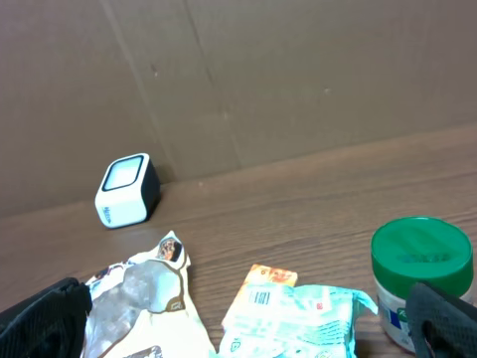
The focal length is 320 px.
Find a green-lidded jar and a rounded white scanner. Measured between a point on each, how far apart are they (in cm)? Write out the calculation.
Green-lidded jar: pixel (420, 247), depth ~ 22.9 cm
Rounded white scanner: pixel (127, 198), depth ~ 54.9 cm
Difference across the image ~ 33.4 cm
Depth difference = 54.9 - 22.9 = 32.0 cm
Total distance = sqrt(difference across the image**2 + depth difference**2) = sqrt(33.4**2 + 32.0**2) = 46.3 cm
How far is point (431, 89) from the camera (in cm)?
54.3
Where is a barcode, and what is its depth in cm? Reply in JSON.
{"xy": [259, 297], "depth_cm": 28.1}
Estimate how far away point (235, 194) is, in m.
0.57
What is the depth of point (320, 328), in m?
0.23
